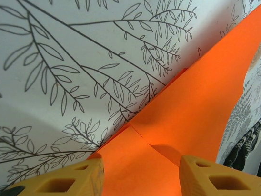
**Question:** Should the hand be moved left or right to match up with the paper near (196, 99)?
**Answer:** right

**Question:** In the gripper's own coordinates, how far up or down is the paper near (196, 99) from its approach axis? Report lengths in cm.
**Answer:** up: 1.8 cm

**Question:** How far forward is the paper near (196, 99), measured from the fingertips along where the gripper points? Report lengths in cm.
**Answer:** 3.7 cm

